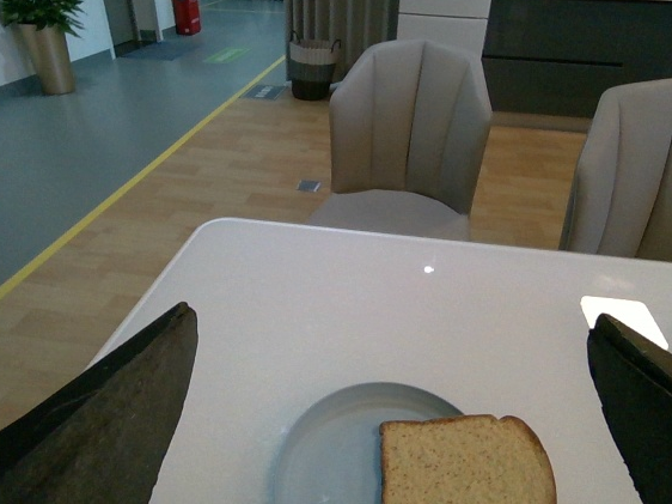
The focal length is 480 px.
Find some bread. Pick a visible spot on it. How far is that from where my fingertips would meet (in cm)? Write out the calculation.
Where the fingertips would meet: pixel (389, 324), depth ≈ 10.2 cm
Bread: pixel (465, 461), depth ≈ 39.5 cm
Ahead = object depth - fingertip depth = 39.5 - 10.2 = 29.3 cm
Right of the fingertips ≈ 9.0 cm
Down from the fingertips ≈ 17.7 cm
Straight-line distance = √(ahead² + right² + down²) = √(29.3² + 9.0² + 17.7²) = 35.4 cm
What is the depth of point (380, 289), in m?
0.674
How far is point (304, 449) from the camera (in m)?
0.441
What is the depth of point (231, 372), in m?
0.536
